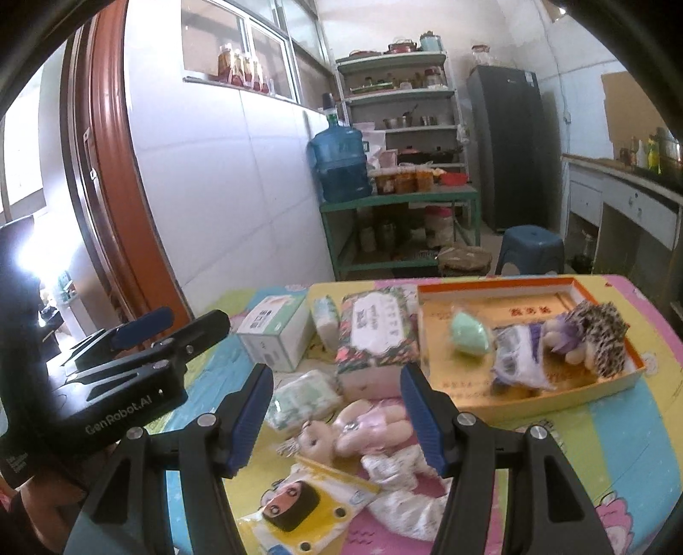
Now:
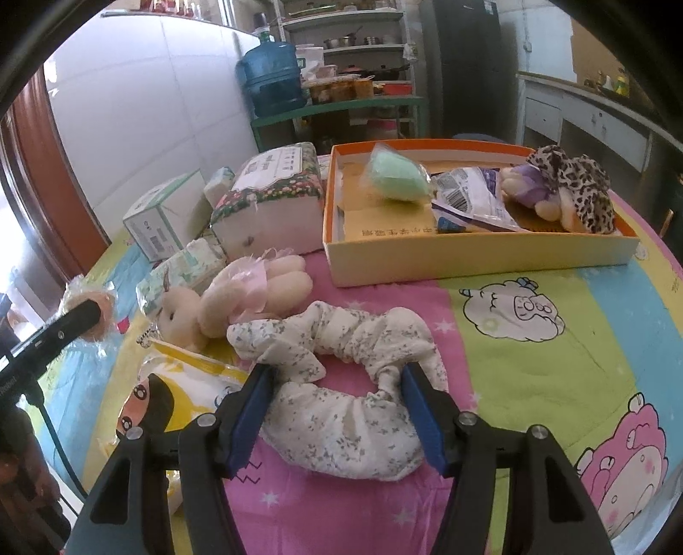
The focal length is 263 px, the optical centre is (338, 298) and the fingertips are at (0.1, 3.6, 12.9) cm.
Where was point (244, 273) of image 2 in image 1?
[372, 423]
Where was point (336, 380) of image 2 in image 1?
[423, 487]
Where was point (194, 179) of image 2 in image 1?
[302, 307]
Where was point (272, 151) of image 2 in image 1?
[371, 298]
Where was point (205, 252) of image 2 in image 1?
[325, 387]
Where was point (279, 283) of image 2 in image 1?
[394, 430]
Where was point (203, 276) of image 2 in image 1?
[327, 408]
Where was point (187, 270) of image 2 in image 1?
[312, 400]
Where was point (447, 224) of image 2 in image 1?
[500, 382]
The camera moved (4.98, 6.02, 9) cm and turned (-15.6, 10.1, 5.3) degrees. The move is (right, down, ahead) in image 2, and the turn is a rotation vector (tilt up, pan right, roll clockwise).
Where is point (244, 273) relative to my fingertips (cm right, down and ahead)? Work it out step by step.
Same point in image 1: (372, 423)
Lens distortion: too large to triangulate
Estimated depth ~ 13.8 cm
Right of the camera ~ -5.1 cm
Down from the camera ~ -1.3 cm
Offset = (right, down, depth) - fingertips = (-5.1, -1.3, 13.8) - (0.1, 3.6, 12.9) = (-5.2, -4.9, 0.9) cm
Would closing now pinch that exact spot? no
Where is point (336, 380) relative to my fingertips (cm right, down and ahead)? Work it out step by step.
Same point in image 1: (423, 487)
Lens distortion: too large to triangulate
Estimated depth ~ 12.5 cm
Right of the camera ~ -0.1 cm
Down from the camera ~ 4.1 cm
Offset = (right, down, depth) - fingertips = (-0.1, 4.1, 12.5) - (0.1, 3.6, 12.9) = (-0.2, 0.5, -0.4) cm
Would closing now pinch that exact spot? yes
